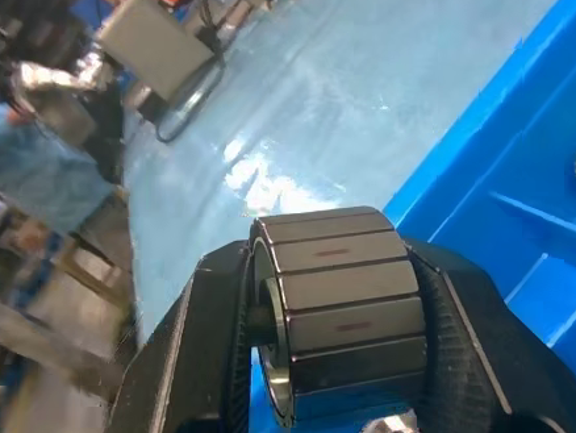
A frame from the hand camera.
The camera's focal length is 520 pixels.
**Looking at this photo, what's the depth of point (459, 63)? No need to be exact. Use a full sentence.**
Point (459, 63) sits 0.30 m from the camera.

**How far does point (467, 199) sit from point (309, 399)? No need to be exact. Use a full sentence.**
The distance of point (309, 399) from point (467, 199) is about 0.10 m.

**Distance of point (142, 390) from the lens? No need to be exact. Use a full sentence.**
In camera coordinates, point (142, 390) has a depth of 0.06 m.

